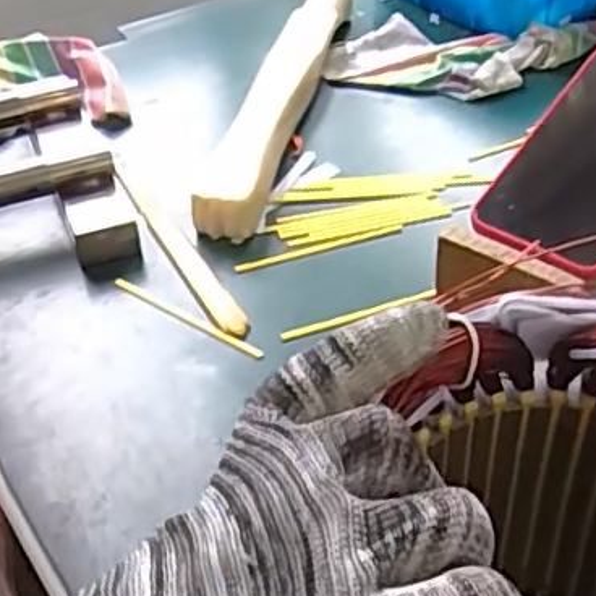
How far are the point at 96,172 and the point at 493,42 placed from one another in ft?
1.19

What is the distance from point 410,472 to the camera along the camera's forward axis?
203 mm

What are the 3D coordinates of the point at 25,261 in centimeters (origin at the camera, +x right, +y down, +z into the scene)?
(-17.1, -2.3, 57.7)

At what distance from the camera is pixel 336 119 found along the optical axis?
68.1cm

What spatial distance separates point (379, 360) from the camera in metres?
0.22

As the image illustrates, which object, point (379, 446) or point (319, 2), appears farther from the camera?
point (319, 2)

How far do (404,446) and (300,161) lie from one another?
1.441ft

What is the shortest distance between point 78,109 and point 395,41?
27.4 cm

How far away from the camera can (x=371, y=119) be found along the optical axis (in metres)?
0.67

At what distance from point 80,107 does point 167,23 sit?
21.2 centimetres

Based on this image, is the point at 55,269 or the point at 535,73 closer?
the point at 55,269

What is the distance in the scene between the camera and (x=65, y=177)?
564 mm

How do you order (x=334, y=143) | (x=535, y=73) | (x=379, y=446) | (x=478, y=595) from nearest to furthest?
1. (x=478, y=595)
2. (x=379, y=446)
3. (x=334, y=143)
4. (x=535, y=73)

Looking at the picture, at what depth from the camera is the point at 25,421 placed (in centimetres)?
47.0

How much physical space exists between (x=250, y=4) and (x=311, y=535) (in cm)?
73.0

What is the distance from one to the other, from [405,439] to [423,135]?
478mm

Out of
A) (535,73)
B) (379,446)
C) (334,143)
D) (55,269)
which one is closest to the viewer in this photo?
(379,446)

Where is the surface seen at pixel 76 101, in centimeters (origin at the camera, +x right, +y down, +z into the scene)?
(-15.3, -13.7, 63.0)

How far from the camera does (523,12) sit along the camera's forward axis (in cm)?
73.4

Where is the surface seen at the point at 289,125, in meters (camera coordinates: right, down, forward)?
(-0.006, -0.122, 0.636)

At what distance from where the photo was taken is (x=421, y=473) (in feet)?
0.67

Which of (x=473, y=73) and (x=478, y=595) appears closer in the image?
(x=478, y=595)

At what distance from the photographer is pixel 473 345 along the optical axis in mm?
252
